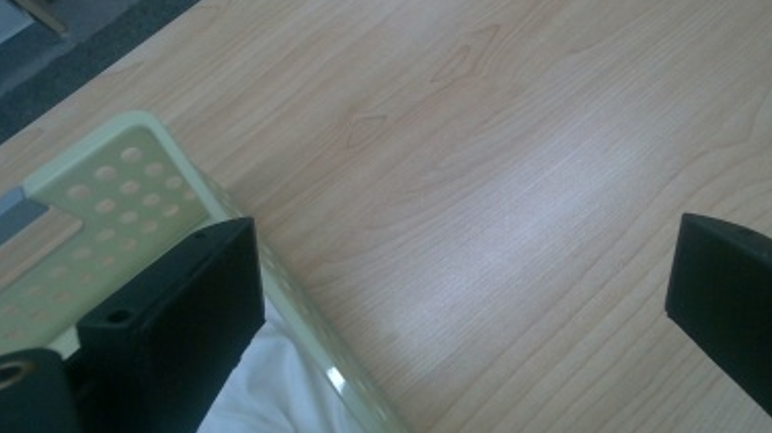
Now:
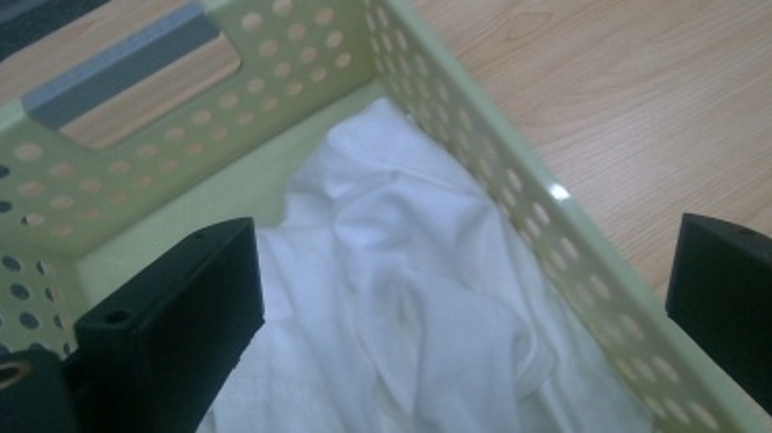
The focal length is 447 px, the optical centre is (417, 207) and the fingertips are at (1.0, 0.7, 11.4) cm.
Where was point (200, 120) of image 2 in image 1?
[56, 274]
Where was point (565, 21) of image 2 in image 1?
[398, 122]
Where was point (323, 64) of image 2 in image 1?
[172, 202]
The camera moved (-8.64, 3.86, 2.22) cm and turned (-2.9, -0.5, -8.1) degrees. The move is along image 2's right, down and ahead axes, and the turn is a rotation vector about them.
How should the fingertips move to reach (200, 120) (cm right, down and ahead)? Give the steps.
Same point in image 1: (56, 274)
Lens distortion: small
With the camera's turn undone = (56, 274) rotated by (2.9, 0.5, 8.1) degrees = (59, 200)
Parallax in x = 59 - 200 = -141 px
Pixels from centre = 59 - 417 = -358 px
Depth = (focal length * move right - pixels from centre * move ahead) / parallax = (447 * (-8.64) - (-358) * 2.22) / (-141) = (-3862.08 - (-794.76)) / (-141) = -3067.32 / (-141) = 21.8 cm
Right of the camera = (x - centre x) * depth / focal length = (200 - 417) * 21.8 / 447 = -10.6 cm
Down from the camera = (y - centre y) * depth / focal length = (120 - 207) * 21.8 / 447 = -4.2 cm
Offset = (right, down, depth) - fingertips = (-10.6, -4.2, 21.8) - (1.0, 0.7, 11.4) = (-11.6, -4.9, 10.4) cm
Between the fingers? no
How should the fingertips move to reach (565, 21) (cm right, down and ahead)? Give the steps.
Same point in image 1: (398, 122)
Lens distortion: small
With the camera's turn undone = (398, 122) rotated by (2.9, 0.5, 8.1) degrees = (416, 97)
Parallax in x = 416 - 565 = -149 px
Pixels from centre = 416 - 417 = -1 px
Depth = (focal length * move right - pixels from centre * move ahead) / parallax = (447 * (-8.64) - (-1) * 2.22) / (-149) = (-3862.08 - (-2.22)) / (-149) = -3859.86 / (-149) = 25.9 cm
Right of the camera = (x - centre x) * depth / focal length = (565 - 417) * 25.9 / 447 = 8.6 cm
Down from the camera = (y - centre y) * depth / focal length = (21 - 207) * 25.9 / 447 = -10.8 cm
Offset = (right, down, depth) - fingertips = (8.6, -10.8, 25.9) - (1.0, 0.7, 11.4) = (7.6, -11.5, 14.5) cm
Between the fingers? no
